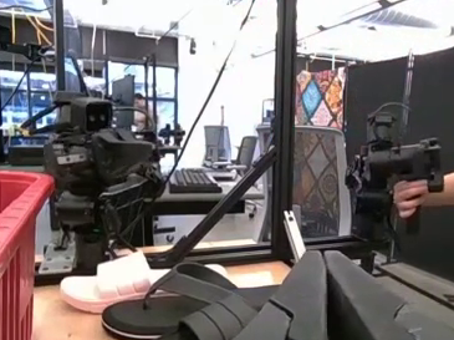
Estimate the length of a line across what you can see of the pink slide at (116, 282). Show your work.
Real size ~ 13.8 cm
Edges: (65, 301), (153, 269)
Apparent size = sqrt((153 - 65)**2 + (301 - 269)**2) = 94 px
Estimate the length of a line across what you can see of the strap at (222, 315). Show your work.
Real size ~ 6.9 cm
Edges: (197, 338), (242, 298)
Apparent size = sqrt((242 - 197)**2 + (338 - 298)**2) = 60 px
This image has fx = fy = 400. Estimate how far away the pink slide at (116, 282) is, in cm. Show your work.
Distance from the camera = focal length * real size / apparent size = 400 * 13.8 / 94 = 58.7 cm
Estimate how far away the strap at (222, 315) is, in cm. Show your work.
Distance from the camera = focal length * real size / apparent size = 400 * 6.9 / 60 = 46.0 cm
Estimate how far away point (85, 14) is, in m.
4.48
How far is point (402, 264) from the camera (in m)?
3.59
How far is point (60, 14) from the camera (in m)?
1.13
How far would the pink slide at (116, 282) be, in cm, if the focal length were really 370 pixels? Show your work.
Distance from the camera = focal length * real size / apparent size = 370 * 13.8 / 94 = 54.3 cm
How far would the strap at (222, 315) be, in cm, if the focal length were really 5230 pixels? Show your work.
Distance from the camera = focal length * real size / apparent size = 5230 * 6.9 / 60 = 601.5 cm
